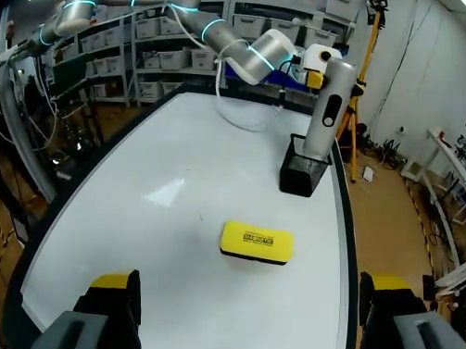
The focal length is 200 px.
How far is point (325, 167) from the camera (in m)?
0.33
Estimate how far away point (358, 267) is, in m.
0.30
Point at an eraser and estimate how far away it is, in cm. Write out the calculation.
Location: (257, 243)
Endpoints: (222, 236), (293, 249)
Size in pixels = √((293 − 222)² + (249 − 236)²) = 72 px
True size ≈ 11.0 cm
Distance from the camera = focal length × true size / size in pixels = 200 × 11.0 / 72 = 30.6 cm
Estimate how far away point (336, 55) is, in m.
0.29
